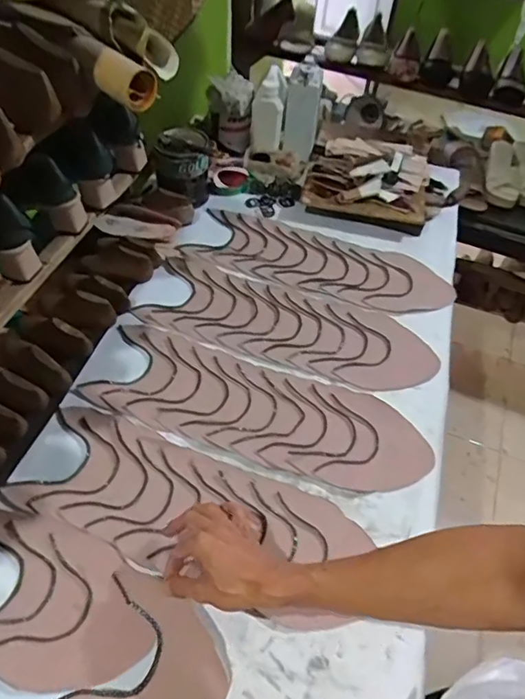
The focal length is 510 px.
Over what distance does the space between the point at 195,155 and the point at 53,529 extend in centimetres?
72.0

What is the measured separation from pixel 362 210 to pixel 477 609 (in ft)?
2.713

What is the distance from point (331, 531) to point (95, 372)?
1.436 ft

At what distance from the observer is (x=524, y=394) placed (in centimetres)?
179.4

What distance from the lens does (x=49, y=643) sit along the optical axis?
58.3 cm

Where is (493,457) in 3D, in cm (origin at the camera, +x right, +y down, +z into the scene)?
(75.2, 35.2, 165.5)

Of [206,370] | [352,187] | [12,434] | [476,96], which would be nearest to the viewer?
[12,434]

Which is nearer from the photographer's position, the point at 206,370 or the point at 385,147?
the point at 206,370

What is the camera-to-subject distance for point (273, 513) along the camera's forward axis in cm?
68.6

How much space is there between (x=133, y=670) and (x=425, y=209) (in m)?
0.974

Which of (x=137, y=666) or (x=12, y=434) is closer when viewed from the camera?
(x=137, y=666)

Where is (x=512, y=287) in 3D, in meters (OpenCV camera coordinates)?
(0.771, -0.192, 1.570)

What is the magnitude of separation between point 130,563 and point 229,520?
155mm

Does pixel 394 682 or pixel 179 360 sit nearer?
pixel 394 682

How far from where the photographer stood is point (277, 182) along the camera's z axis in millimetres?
1114

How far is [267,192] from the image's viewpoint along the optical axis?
3.681 feet

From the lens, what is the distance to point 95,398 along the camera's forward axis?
78.2cm

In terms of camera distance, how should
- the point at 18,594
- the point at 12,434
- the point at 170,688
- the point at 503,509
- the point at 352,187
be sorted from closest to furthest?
the point at 170,688
the point at 18,594
the point at 12,434
the point at 352,187
the point at 503,509

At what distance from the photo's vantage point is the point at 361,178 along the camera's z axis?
1052 mm

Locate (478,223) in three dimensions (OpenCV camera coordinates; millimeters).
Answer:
(573, -335, 1350)

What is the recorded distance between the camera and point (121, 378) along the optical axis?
813mm

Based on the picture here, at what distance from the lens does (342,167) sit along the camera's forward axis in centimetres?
107.8

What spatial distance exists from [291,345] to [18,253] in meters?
0.445
